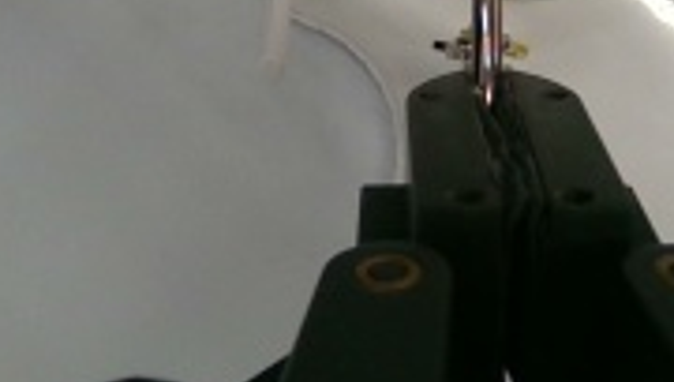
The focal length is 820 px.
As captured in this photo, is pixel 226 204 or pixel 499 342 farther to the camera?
pixel 226 204

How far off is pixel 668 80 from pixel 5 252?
0.27 meters

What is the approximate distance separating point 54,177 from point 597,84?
0.725ft

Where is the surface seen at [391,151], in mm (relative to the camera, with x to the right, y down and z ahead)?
(22, -16, 315)

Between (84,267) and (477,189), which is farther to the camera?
(84,267)

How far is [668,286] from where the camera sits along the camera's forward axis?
0.07 metres

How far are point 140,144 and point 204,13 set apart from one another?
5.9cm

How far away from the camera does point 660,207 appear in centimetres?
28.4

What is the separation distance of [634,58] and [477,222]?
22.6cm

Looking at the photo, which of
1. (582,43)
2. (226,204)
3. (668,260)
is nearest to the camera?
(668,260)

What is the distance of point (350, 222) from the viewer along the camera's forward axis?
322 mm

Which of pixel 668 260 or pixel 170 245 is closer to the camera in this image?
pixel 668 260

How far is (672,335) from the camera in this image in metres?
0.06

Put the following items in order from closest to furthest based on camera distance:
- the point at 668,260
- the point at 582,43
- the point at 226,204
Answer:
the point at 668,260, the point at 582,43, the point at 226,204

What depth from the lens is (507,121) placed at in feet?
0.37

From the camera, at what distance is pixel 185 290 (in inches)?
13.42

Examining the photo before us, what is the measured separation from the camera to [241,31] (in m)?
0.32

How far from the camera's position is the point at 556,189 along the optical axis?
0.276 feet

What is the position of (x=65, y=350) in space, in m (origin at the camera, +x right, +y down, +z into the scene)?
(-0.110, 0.064, 0.356)

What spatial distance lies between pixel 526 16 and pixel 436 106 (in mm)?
186

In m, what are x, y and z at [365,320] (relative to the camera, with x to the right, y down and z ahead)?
(0.003, 0.010, 0.068)

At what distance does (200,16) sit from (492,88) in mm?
218

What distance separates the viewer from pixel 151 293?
34.4 cm
